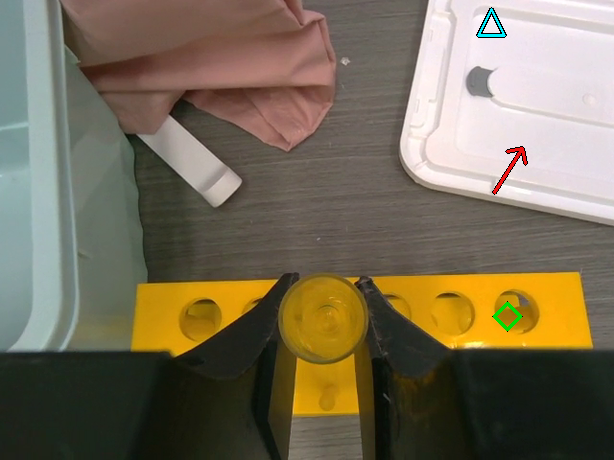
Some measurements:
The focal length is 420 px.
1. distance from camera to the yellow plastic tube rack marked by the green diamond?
about 20.7 centimetres
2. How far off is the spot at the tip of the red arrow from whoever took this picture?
about 31.9 centimetres
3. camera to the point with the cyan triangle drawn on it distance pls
about 35.8 centimetres
